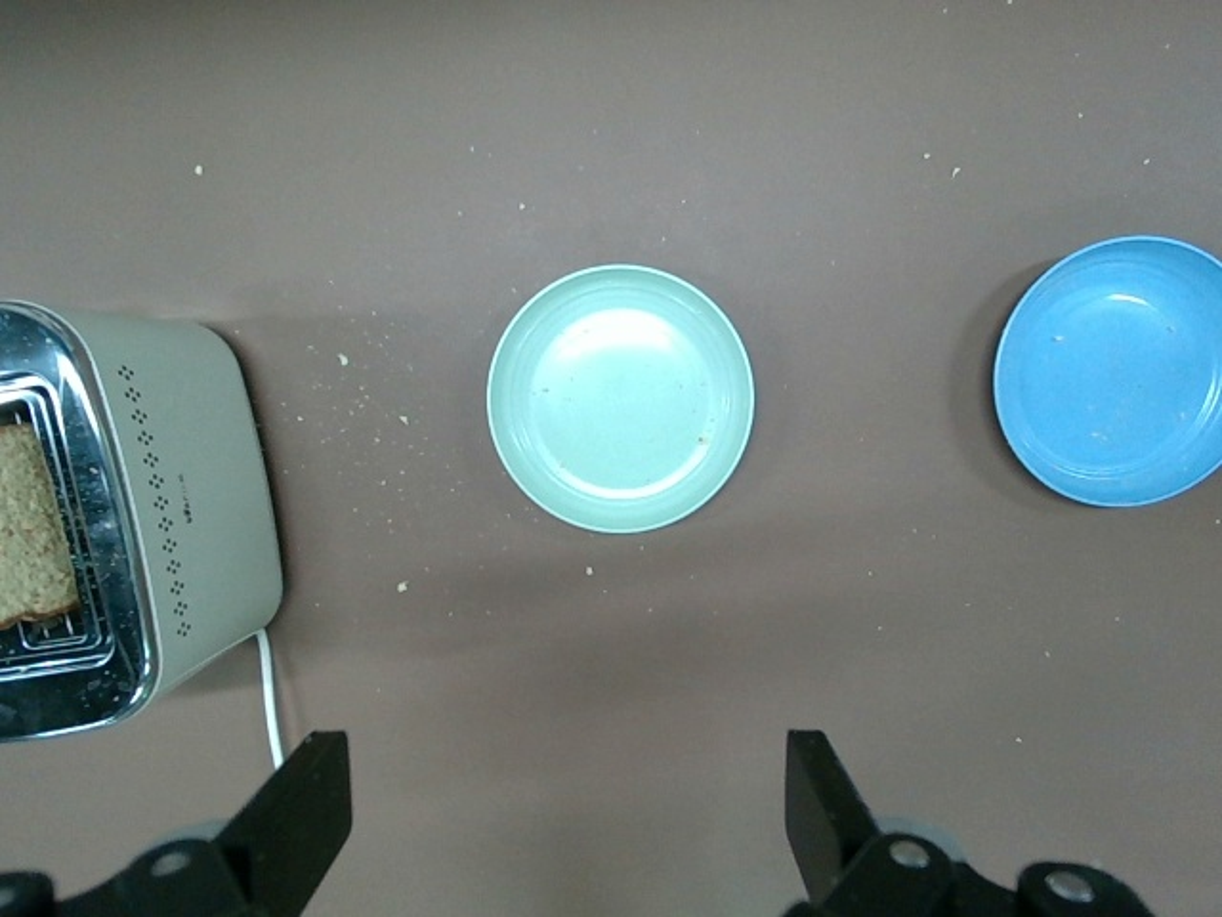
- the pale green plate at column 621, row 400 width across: 20.0 cm.
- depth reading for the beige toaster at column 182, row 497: 45.9 cm.
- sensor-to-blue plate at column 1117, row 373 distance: 55.8 cm.
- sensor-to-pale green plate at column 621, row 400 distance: 56.6 cm.
